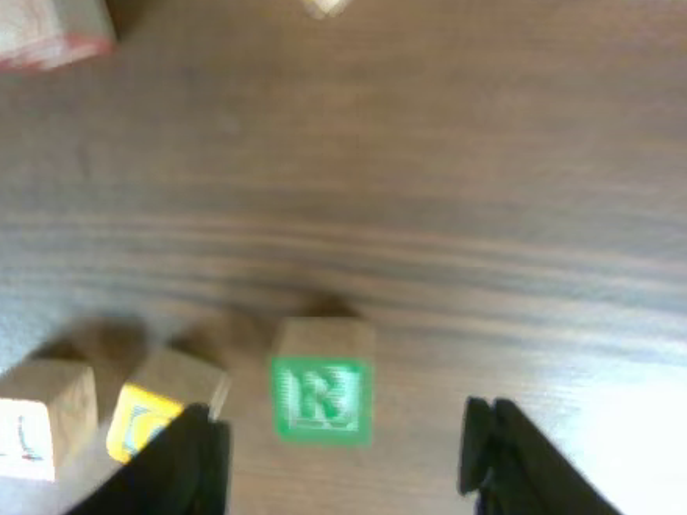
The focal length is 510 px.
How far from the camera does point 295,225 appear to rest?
0.581 ft

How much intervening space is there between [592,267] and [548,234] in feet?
0.064

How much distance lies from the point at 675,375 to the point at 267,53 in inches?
7.12

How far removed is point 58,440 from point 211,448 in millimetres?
128

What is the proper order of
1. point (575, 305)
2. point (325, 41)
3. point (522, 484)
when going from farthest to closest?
point (575, 305)
point (325, 41)
point (522, 484)

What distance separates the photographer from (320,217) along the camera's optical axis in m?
0.176

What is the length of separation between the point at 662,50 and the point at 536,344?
0.335 ft

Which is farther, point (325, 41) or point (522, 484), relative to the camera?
point (325, 41)

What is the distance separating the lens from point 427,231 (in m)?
0.175

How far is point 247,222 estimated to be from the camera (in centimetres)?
17.7

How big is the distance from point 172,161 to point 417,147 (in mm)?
84

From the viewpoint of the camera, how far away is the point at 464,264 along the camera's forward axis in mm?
178

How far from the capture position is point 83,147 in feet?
0.564

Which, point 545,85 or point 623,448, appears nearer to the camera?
point 545,85

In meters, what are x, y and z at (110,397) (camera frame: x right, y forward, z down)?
(-0.095, 0.201, 0.057)

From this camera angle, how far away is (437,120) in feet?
0.542

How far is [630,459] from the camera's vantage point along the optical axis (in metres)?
0.198

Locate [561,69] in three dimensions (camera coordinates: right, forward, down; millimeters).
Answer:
(68, 159, -59)

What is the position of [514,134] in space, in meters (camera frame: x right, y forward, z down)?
(0.055, 0.165, -0.040)

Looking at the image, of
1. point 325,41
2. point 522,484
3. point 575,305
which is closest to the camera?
point 522,484

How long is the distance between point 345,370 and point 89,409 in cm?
11.2

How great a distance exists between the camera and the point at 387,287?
0.182 m
